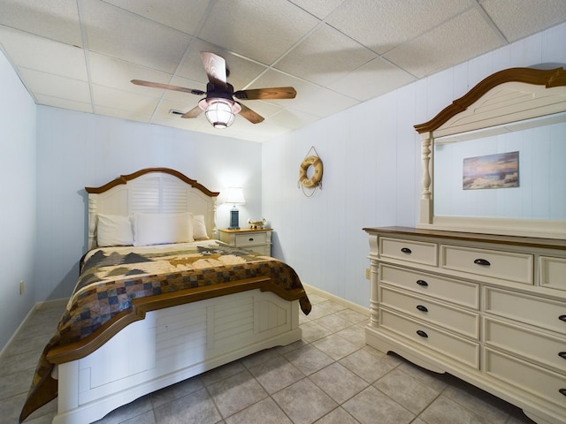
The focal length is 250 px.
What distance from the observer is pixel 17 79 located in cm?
229

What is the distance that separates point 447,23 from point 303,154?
7.30 feet

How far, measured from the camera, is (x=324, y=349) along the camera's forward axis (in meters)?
2.16

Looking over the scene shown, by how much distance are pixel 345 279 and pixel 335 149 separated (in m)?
1.64

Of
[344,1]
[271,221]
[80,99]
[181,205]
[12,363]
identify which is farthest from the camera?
[271,221]

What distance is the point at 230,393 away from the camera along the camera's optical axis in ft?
5.39

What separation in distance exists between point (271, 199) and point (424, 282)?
2927 mm

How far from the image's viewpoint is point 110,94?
2676 millimetres

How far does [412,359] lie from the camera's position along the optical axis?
190 cm

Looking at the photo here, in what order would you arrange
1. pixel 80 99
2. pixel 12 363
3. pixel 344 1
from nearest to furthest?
pixel 344 1 < pixel 12 363 < pixel 80 99

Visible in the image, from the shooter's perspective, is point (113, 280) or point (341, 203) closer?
point (113, 280)

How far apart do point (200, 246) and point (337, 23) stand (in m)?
2.54

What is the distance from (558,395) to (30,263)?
14.6 ft

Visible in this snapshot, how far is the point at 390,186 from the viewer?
2.59 metres

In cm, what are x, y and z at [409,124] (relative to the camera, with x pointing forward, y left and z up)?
(244, -124, 85)

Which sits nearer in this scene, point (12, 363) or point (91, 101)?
point (12, 363)

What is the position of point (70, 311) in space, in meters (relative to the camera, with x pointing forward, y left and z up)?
(1.42, 1.21, -0.56)

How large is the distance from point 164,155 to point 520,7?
12.8 ft

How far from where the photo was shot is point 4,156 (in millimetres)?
2021

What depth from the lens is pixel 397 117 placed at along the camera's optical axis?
100.0 inches

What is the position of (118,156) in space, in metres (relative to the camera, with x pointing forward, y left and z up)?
(3.39, 2.24, 0.75)

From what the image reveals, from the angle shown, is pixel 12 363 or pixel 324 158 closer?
pixel 12 363

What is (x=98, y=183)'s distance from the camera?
328 cm
